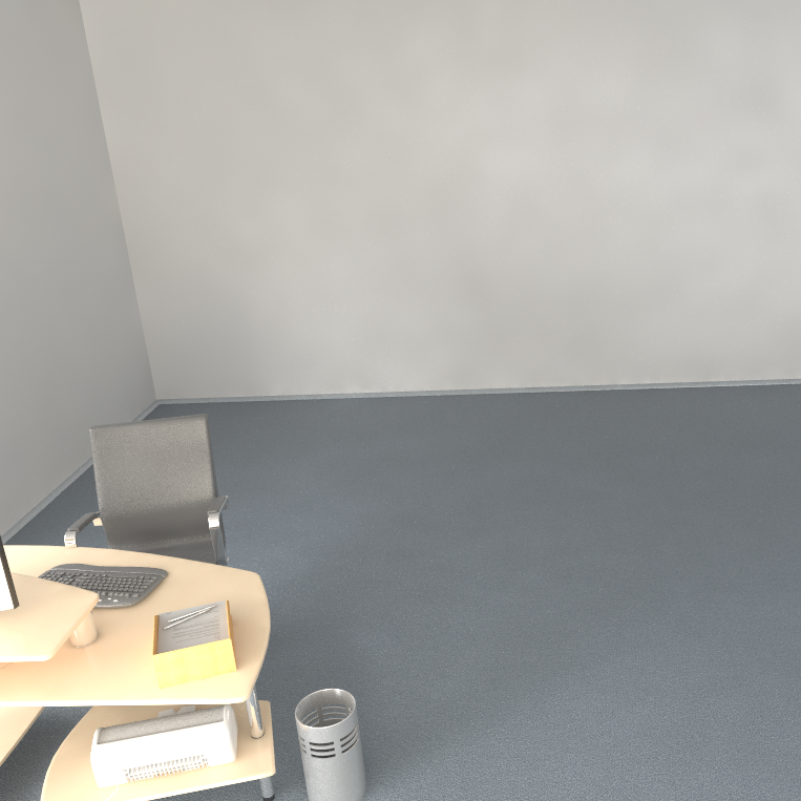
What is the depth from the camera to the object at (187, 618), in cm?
297.6
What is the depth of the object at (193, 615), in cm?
300.3
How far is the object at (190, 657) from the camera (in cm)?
292.7
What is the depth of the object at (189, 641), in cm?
290.7
